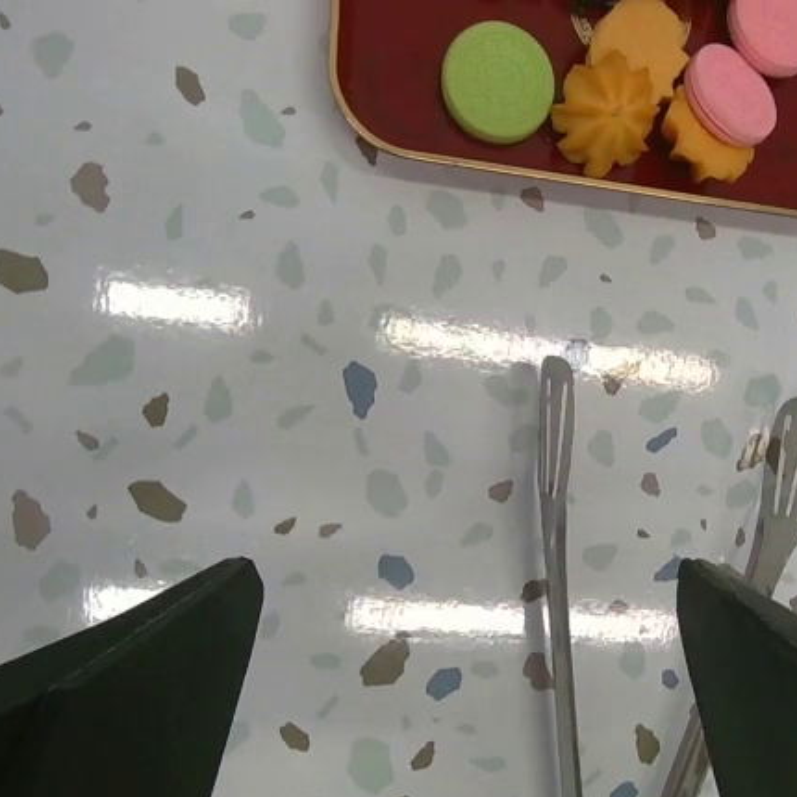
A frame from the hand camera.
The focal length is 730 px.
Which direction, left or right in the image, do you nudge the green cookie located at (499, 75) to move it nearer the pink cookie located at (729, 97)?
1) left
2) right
2
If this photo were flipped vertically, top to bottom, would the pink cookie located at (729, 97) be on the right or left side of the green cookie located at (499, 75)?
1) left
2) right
2
